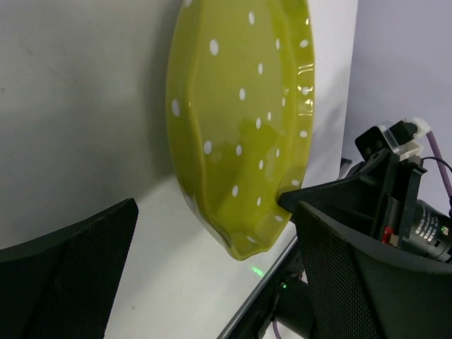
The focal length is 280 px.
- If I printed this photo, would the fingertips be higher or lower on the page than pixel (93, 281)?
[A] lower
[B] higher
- [B] higher
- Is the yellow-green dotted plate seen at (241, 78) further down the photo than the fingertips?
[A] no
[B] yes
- [A] no
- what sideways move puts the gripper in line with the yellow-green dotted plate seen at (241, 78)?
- Right by 16mm
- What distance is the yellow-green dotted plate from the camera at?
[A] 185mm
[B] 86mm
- [A] 185mm
